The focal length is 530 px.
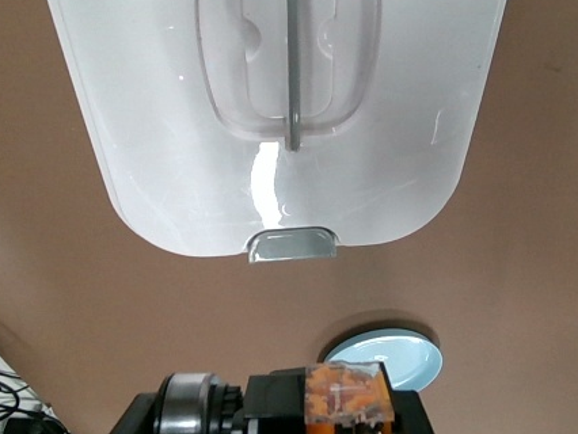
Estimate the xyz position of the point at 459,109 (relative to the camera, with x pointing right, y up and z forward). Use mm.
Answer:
(104, 66, 315)

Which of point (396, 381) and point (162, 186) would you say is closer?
point (162, 186)

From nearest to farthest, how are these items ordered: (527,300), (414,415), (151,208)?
1. (414,415)
2. (151,208)
3. (527,300)

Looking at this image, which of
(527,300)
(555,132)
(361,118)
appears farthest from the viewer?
(527,300)

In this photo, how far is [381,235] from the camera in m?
0.373

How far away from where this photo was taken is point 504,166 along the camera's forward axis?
1.754ft

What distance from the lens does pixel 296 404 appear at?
0.142m

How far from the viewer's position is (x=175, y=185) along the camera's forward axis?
33.1 cm

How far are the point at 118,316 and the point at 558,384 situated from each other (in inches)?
27.61

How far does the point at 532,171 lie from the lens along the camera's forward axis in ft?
1.779

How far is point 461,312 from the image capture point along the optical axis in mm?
692

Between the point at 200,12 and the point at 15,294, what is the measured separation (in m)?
0.466

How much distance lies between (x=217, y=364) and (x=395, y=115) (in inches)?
20.17

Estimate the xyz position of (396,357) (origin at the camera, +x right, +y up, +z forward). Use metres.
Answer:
(0.150, -0.195, 0.721)

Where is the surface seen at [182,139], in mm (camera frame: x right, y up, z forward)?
(-62, 46, 311)

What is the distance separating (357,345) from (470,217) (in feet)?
0.762

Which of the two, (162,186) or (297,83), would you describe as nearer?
(297,83)

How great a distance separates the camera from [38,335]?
0.652 m

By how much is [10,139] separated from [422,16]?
37.6cm

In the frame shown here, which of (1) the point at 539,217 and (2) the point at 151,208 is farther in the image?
(1) the point at 539,217

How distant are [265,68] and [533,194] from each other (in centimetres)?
39.9

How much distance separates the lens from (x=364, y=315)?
2.224 feet

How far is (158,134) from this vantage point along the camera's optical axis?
1.009ft
